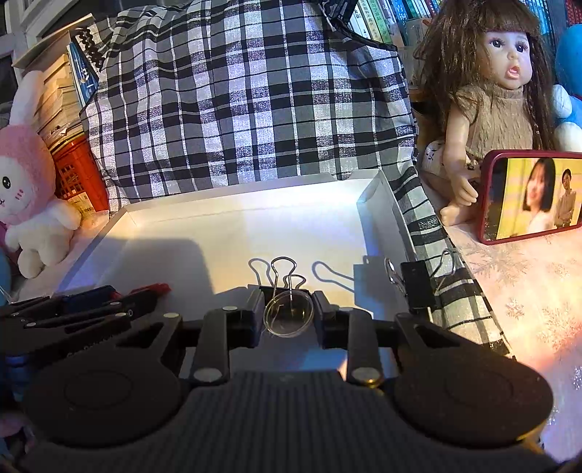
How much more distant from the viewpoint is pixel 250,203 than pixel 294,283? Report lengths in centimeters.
7.6
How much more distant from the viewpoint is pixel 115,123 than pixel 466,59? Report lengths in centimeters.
10.4
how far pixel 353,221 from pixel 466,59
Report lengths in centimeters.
18.9
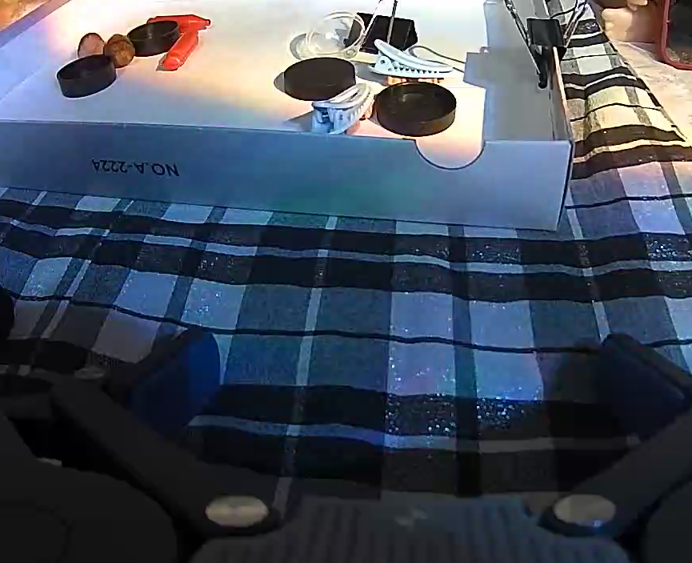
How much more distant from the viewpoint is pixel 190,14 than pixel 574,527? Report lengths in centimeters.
27.9
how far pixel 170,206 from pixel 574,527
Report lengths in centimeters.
18.3
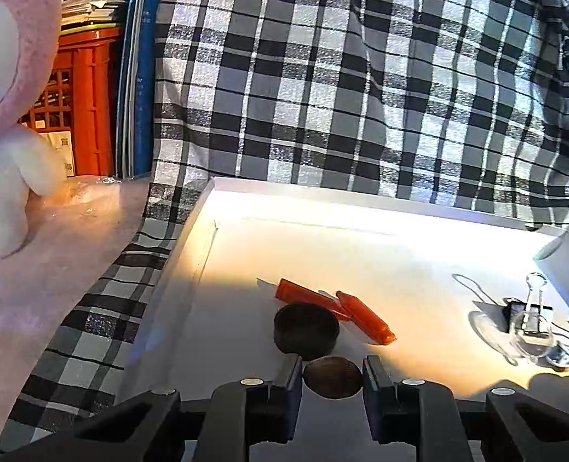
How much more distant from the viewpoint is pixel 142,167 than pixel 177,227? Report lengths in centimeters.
6.9
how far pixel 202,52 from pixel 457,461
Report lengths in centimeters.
28.6
